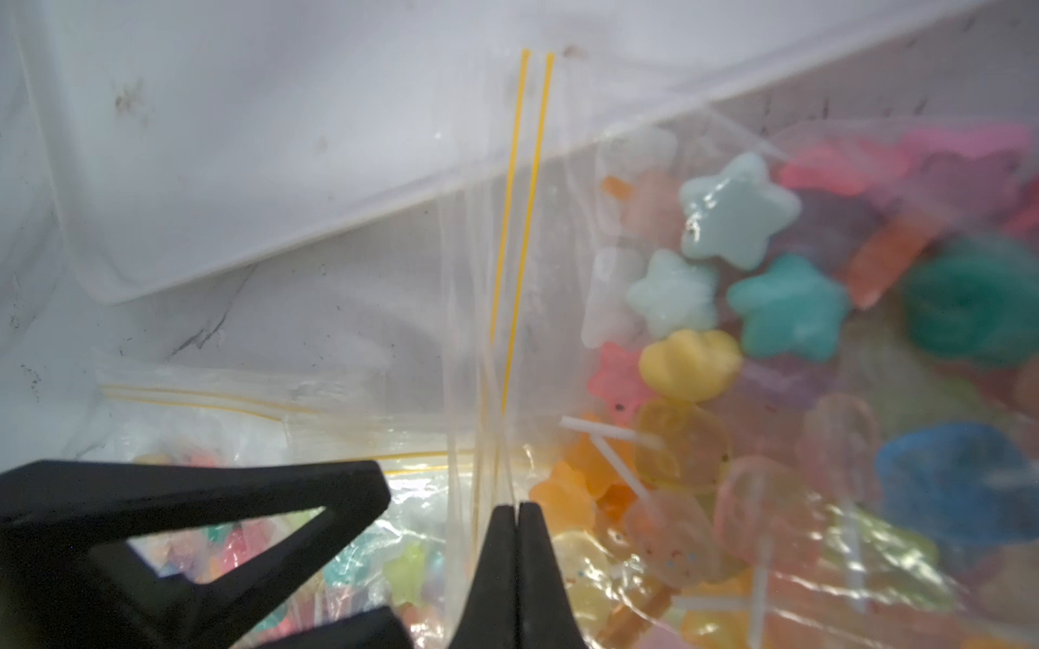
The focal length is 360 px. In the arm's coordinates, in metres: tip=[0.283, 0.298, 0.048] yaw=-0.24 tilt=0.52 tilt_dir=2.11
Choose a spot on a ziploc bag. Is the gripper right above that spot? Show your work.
Ziploc bag: at (835, 293)
Going straight down, the gripper lands at: (539, 487)
Error right in the picture ≈ 0.067 m
Error up in the picture ≈ 0.058 m
Picture right, in the arm's axes = (cos(yaw), sin(yaw)) = (cos(-0.24), sin(-0.24)) = (0.971, -0.238)
Picture up, in the arm's axes = (-sin(yaw), cos(yaw)) = (0.238, 0.971)
Move = error right · picture right + error up · picture up = 0.067 · (0.971, -0.238) + 0.058 · (0.238, 0.971) = (0.079, 0.040) m
Goal = tip + move = (0.283, 0.298) + (0.079, 0.040) = (0.362, 0.338) m
Length of the move = √(0.079² + 0.040²) = 0.089 m
Lined up (within 0.02 m)? 0.089 ≥ 0.02, so no
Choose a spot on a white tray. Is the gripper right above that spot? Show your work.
White tray: at (239, 123)
Going straight down, the gripper lands at: (539, 487)
Error right in the picture ≈ -0.134 m
Error up in the picture ≈ 0.120 m
Picture right, in the arm's axes = (cos(yaw), sin(yaw)) = (cos(-0.24), sin(-0.24)) = (0.971, -0.238)
Picture up, in the arm's axes = (-sin(yaw), cos(yaw)) = (0.238, 0.971)
Move = error right · picture right + error up · picture up = -0.134 · (0.971, -0.238) + 0.120 · (0.238, 0.971) = (-0.102, 0.148) m
Goal = tip + move = (0.283, 0.298) + (-0.102, 0.148) = (0.181, 0.446) m
Length of the move = √((-0.102)² + 0.148²) = 0.180 m
Lined up (within 0.02 m)? 0.180 ≥ 0.02, so no
